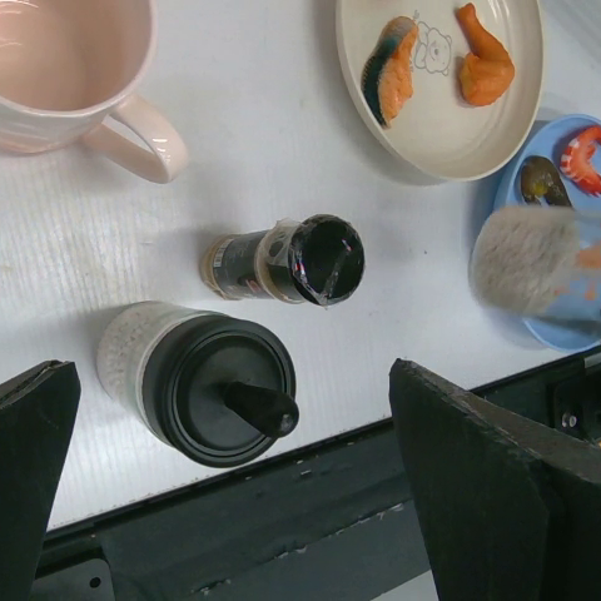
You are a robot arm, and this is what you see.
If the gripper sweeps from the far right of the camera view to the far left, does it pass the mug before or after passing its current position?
After

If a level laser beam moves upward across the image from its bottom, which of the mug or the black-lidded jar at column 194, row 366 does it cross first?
The black-lidded jar

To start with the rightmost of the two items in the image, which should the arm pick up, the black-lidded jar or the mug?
The black-lidded jar

